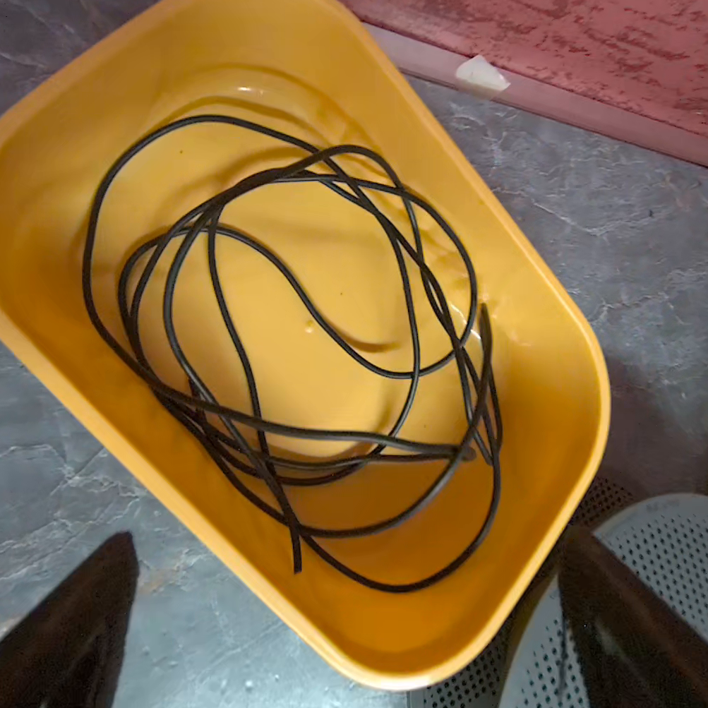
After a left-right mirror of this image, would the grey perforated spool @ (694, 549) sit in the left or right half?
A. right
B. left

B

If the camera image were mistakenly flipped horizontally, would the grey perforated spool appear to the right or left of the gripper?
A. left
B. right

A

